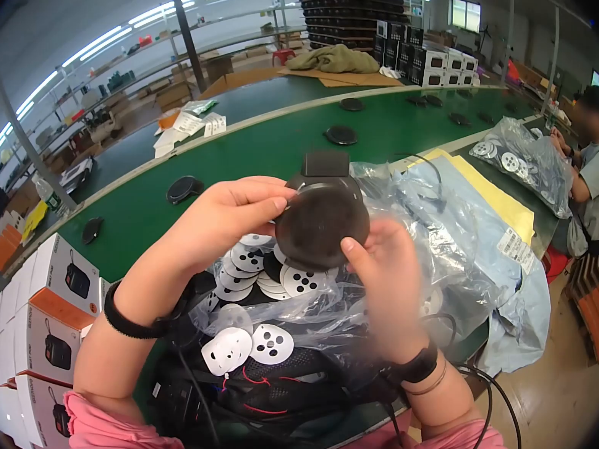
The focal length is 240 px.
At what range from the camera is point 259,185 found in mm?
198

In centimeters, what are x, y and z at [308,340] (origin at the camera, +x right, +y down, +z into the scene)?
(1.1, 14.6, 27.2)

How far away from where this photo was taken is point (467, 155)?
55.3 centimetres

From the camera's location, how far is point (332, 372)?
24.8cm

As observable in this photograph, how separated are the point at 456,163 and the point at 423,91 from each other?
677 mm

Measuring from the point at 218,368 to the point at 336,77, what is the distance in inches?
45.09

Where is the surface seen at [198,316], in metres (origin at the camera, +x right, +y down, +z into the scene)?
(-0.142, 0.130, 0.292)

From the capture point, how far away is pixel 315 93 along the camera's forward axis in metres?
0.855

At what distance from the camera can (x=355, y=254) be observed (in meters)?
0.214

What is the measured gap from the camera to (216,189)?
0.590 feet

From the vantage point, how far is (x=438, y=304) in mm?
306

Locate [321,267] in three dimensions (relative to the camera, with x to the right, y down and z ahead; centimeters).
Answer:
(2.3, 4.4, 24.1)

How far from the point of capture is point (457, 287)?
0.871 feet

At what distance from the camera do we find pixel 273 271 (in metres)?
0.340

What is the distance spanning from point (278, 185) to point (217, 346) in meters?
0.228

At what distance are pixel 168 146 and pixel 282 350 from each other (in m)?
0.755

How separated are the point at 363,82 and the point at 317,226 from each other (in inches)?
38.66

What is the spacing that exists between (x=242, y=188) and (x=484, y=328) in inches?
16.89
